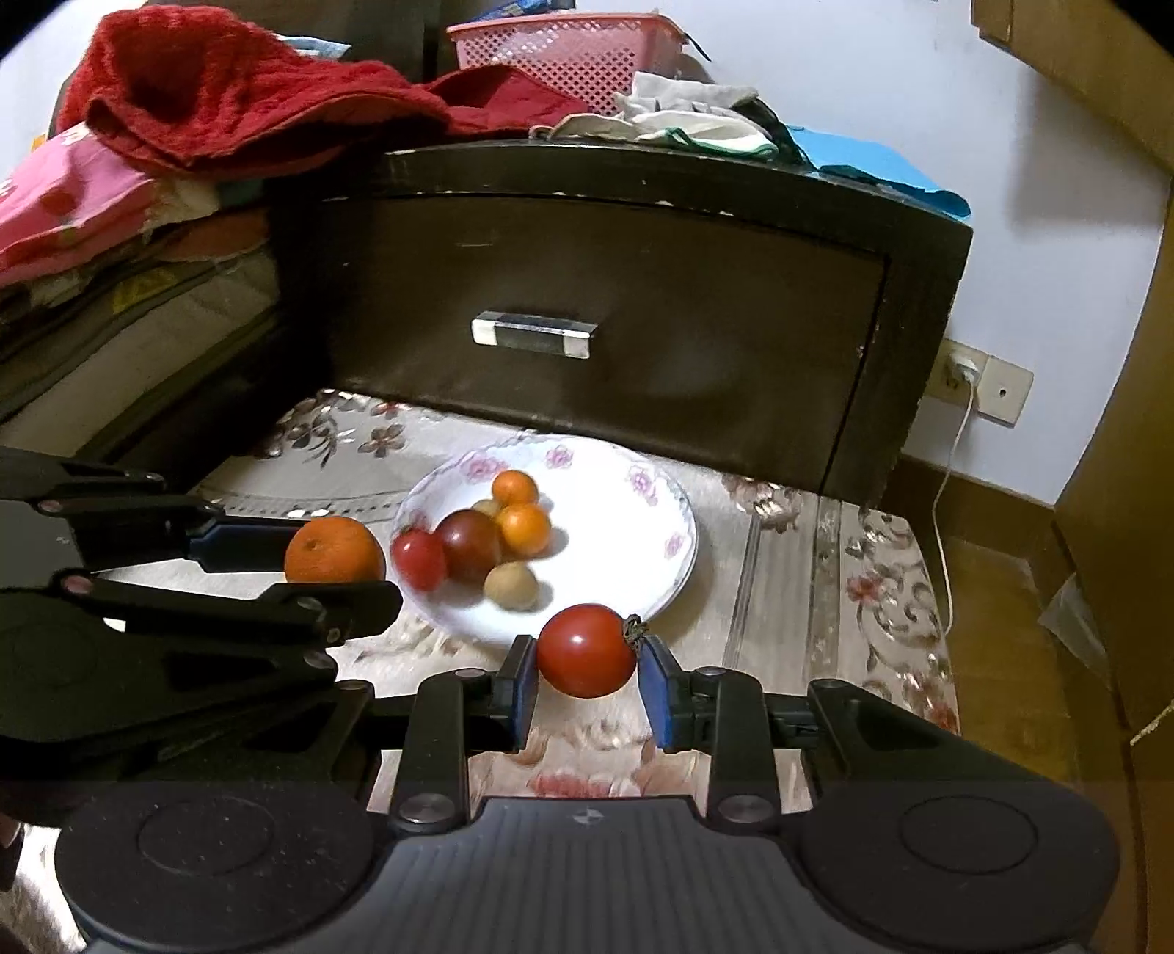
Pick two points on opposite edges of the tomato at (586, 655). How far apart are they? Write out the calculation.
Real size: about 2.4 cm
Edge pixels: (567, 607), (602, 696)
Size in pixels = sqrt((602 - 567)^2 + (696 - 607)^2) = 96 px
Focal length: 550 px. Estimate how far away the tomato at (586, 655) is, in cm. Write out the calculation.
Distance from the camera = focal length * real size / size in pixels = 550 * 2.4 / 96 = 13.8 cm
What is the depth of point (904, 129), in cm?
45.1
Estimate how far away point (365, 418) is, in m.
0.441
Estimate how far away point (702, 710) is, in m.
0.093
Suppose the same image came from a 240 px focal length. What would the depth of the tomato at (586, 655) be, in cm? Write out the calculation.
Distance from the camera = focal length * real size / size in pixels = 240 * 2.4 / 96 = 6.0 cm
